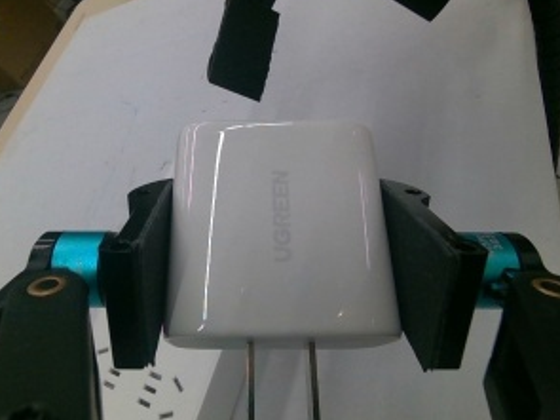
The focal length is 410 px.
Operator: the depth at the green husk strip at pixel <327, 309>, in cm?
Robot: I don't see any green husk strip in this image.
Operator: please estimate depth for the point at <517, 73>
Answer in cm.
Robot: Roughly 24.4 cm.
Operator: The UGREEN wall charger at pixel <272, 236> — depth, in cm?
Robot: Its depth is about 7.8 cm.
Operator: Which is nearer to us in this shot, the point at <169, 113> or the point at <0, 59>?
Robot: The point at <169, 113> is closer.
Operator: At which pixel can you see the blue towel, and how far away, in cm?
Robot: This image doesn't seem to have a blue towel in it.
